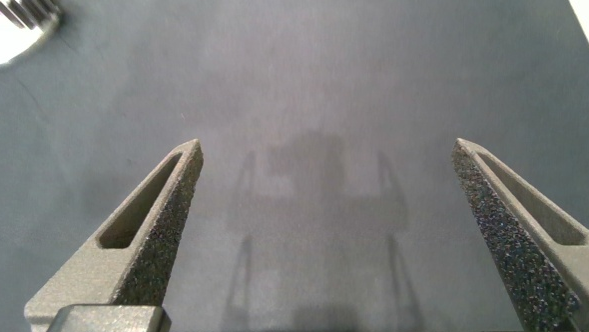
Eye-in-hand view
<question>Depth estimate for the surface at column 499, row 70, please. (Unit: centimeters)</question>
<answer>Around 26.6 cm</answer>
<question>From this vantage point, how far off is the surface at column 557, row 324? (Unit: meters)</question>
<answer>Around 0.072 m</answer>
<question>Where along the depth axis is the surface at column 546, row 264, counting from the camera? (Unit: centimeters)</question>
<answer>Around 7.4 cm</answer>
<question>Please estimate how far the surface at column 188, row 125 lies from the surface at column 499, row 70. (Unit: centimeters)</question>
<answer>Around 25.9 cm</answer>
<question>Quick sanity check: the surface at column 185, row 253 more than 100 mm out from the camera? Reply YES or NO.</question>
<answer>YES</answer>
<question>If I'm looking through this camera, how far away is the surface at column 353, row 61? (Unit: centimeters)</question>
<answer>Around 27.2 cm</answer>
